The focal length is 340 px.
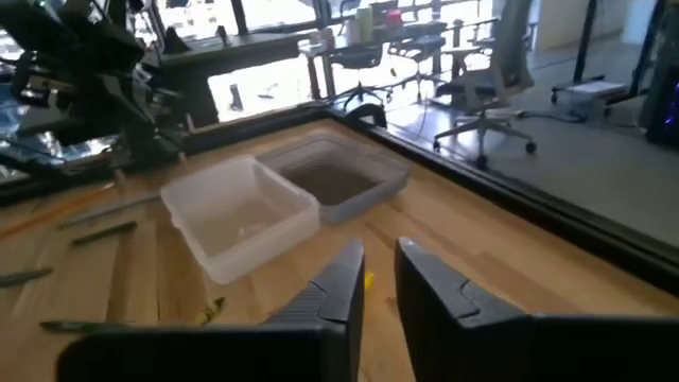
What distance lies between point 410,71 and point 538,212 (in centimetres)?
375.2

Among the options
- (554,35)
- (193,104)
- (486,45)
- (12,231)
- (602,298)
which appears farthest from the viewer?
(554,35)

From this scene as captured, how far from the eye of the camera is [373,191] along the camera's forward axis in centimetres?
40.4

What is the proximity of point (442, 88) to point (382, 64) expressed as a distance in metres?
1.488

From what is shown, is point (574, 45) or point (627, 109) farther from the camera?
point (574, 45)

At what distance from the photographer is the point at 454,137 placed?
269.9cm

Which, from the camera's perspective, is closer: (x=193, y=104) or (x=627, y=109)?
(x=193, y=104)

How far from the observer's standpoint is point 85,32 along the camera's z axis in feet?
1.401

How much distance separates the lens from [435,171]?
47.4cm

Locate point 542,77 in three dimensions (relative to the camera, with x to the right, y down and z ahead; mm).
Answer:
(2019, -1168, 3466)

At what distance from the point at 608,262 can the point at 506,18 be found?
2206 mm

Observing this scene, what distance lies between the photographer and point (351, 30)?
7.715 ft

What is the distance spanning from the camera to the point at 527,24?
217.6 centimetres

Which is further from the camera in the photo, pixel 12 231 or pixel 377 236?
pixel 12 231

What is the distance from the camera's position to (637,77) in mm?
2712

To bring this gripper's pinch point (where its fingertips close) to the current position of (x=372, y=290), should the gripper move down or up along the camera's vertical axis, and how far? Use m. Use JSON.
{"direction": "down", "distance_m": 0.068}

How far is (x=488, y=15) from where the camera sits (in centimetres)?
286.2

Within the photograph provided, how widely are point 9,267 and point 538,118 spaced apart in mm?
3303

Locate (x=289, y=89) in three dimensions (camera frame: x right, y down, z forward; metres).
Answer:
(-0.511, -0.953, 3.170)

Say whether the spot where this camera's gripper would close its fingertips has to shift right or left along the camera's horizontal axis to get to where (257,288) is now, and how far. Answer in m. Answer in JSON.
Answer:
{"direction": "left", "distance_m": 0.092}

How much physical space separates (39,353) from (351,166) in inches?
15.65

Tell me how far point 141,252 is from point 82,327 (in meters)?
0.107

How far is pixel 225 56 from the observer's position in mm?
957

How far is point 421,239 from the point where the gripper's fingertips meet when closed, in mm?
257

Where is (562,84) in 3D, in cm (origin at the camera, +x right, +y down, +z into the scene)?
(206.3, -102.4, 321.2)

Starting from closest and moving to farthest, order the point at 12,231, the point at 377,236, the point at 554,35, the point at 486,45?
the point at 377,236 → the point at 12,231 → the point at 486,45 → the point at 554,35

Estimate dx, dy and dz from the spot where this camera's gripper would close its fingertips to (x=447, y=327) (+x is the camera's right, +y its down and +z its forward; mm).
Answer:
(8, 6, -48)
